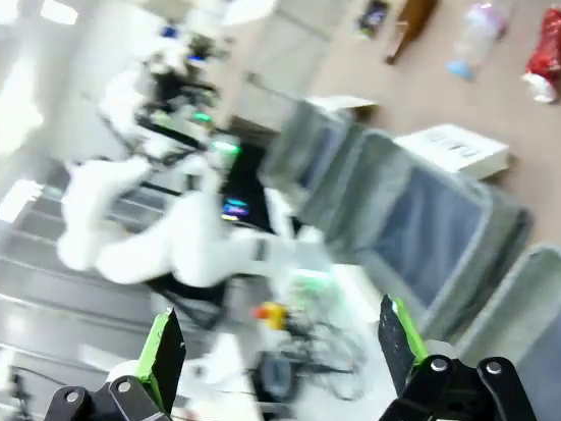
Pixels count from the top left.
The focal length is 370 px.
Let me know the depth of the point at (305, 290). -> approximately 876 mm
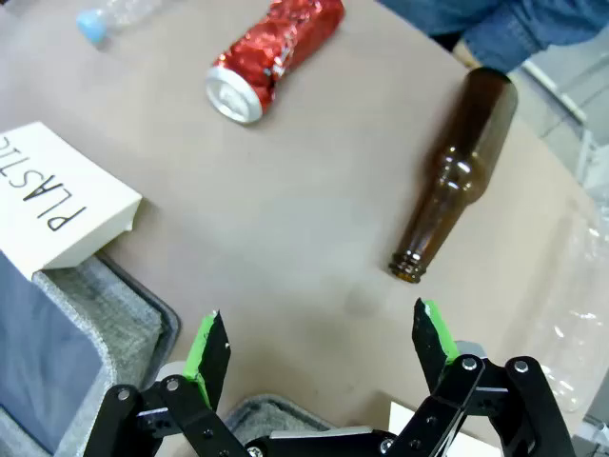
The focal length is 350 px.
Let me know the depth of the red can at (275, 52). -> approximately 237 mm
